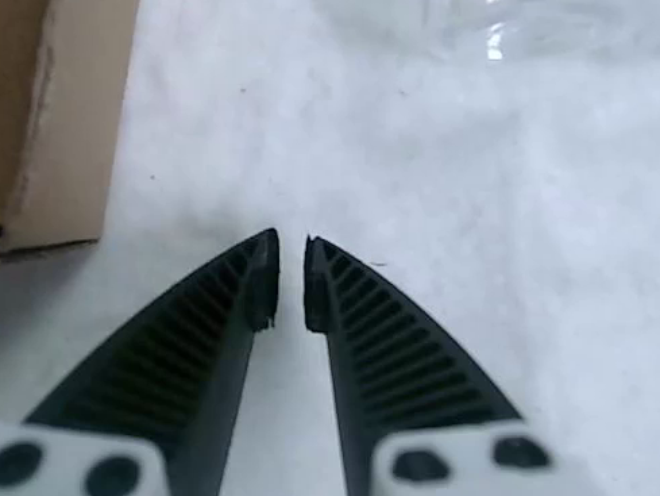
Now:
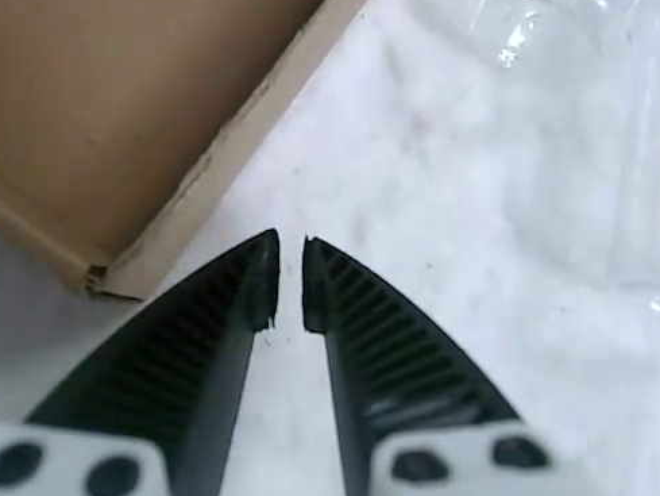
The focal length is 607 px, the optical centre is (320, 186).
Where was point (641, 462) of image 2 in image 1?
[520, 222]
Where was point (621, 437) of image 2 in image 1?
[493, 203]
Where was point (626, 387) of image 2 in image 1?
[488, 151]
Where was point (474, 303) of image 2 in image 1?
[306, 115]
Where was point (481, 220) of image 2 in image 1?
[290, 23]
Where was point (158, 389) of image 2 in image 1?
on the gripper
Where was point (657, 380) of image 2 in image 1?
[520, 134]
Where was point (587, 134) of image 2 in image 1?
out of view
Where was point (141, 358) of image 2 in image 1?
on the gripper
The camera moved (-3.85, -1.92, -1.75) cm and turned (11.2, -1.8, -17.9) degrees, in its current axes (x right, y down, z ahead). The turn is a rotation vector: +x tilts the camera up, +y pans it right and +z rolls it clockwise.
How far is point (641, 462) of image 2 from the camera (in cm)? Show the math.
Match in image 1: (520, 222)
Lens distortion: small
With the camera's turn undone = (520, 222) rotated by (-11.2, 1.8, 17.9) degrees = (509, 410)
Parallax in x = 509 − 641 = -132 px
Pixels from centre = 509 − 320 = 189 px
Depth = (focal length × move right − pixels from centre × move ahead) / parallax = (607 × (-3.85) − 189 × (-1.75)) / (-132) = (-2336.95 − (-330.75)) / (-132) = -2006.2 / (-132) = 15.2 cm
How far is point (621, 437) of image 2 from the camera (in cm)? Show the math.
Match in image 1: (493, 203)
Lens distortion: small
With the camera's turn undone = (493, 203) rotated by (-11.2, 1.8, 17.9) degrees = (487, 381)
Parallax in x = 487 − 621 = -134 px
Pixels from centre = 487 − 320 = 167 px
Depth = (focal length × move right − pixels from centre × move ahead) / parallax = (607 × (-3.85) − 167 × (-1.75)) / (-134) = (-2336.95 − (-292.25)) / (-134) = -2044.7 / (-134) = 15.3 cm
